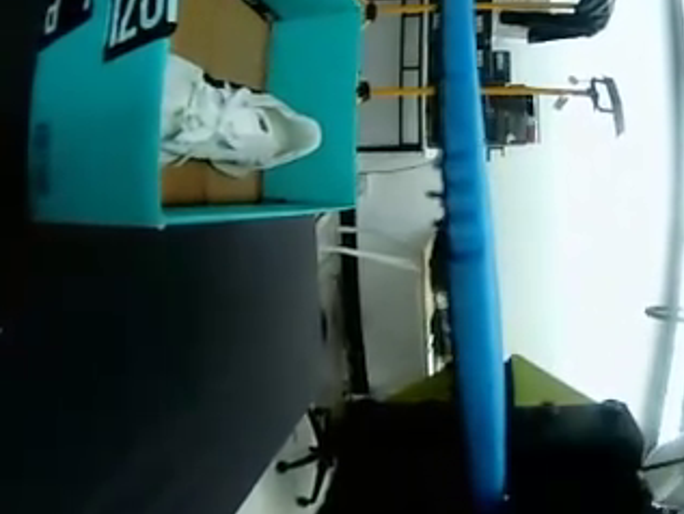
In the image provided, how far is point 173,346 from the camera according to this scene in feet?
1.585

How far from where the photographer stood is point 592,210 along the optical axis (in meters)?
2.762

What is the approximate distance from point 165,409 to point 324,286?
2.644m

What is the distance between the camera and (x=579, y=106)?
8.633 ft

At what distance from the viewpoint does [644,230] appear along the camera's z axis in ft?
8.851

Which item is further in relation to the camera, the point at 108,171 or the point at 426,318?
the point at 426,318

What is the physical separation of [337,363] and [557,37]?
2.636 meters

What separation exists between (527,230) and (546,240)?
160 mm

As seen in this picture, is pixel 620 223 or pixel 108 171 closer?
pixel 108 171

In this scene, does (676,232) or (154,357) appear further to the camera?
(676,232)

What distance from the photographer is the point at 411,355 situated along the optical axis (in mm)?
3462

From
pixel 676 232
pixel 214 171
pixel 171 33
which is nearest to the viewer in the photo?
pixel 171 33

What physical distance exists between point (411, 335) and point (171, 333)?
3067 mm

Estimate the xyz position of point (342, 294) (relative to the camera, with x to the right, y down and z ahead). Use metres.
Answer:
(-0.006, 0.280, 3.411)

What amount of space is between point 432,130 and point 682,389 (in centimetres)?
255.9

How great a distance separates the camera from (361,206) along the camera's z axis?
3272 millimetres

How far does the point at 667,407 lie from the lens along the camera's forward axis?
259.0cm

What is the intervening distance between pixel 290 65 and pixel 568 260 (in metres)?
2.805

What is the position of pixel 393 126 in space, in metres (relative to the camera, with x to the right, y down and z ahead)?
(0.340, -0.898, 3.042)

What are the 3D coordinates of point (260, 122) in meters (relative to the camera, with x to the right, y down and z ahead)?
(-0.092, -0.137, 0.466)

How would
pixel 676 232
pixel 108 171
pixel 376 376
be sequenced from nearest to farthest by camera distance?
pixel 108 171 < pixel 676 232 < pixel 376 376

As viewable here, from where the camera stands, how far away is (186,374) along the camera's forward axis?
50.3 cm

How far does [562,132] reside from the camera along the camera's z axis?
8.859ft
